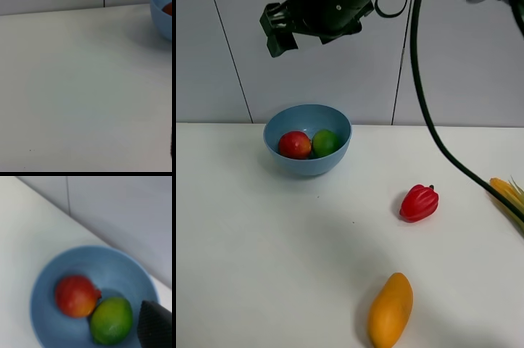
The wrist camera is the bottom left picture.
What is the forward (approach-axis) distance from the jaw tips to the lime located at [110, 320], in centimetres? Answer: 19.0 centimetres
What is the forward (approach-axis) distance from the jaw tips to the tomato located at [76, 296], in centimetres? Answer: 22.2 centimetres
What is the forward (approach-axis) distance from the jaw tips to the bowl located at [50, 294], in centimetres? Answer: 26.2 centimetres
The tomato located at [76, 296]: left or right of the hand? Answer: right
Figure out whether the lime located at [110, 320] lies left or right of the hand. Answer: right
